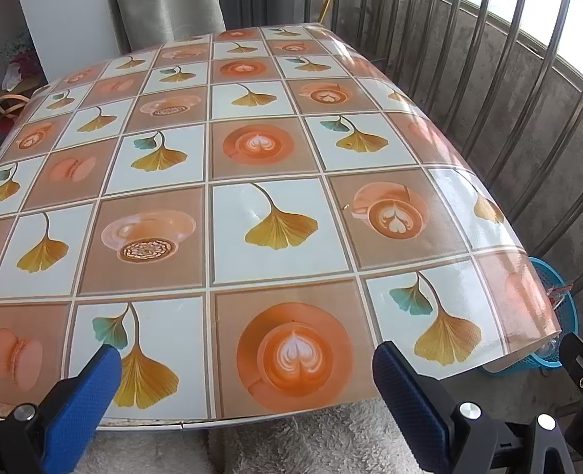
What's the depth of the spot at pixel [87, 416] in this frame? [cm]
around 6.7 cm

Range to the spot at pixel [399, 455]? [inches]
around 6.8 in

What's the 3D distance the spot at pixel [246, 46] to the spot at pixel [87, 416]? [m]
around 0.565 m

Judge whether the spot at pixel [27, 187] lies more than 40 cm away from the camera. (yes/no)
no

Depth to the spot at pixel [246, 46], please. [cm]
around 47.7 cm

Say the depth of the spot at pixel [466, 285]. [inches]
around 8.0 in

